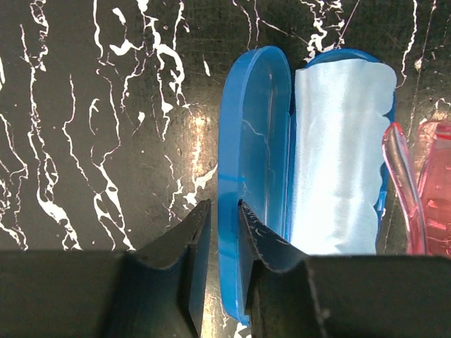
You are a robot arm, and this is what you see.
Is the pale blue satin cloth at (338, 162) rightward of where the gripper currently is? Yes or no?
yes

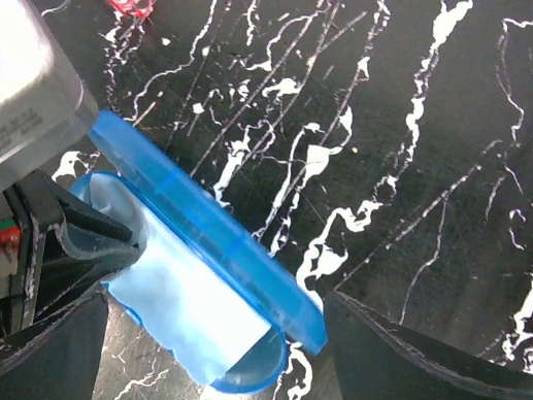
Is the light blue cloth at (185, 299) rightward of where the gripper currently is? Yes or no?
no

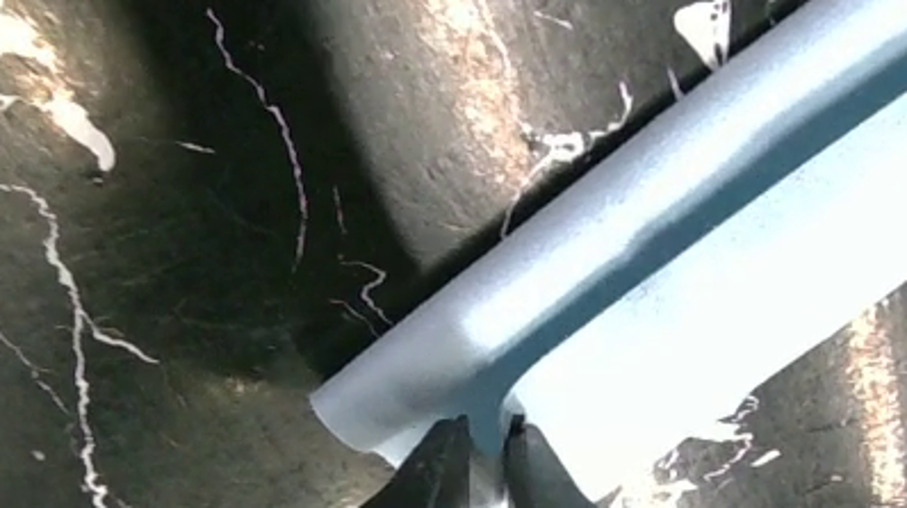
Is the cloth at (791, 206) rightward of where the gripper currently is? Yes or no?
yes

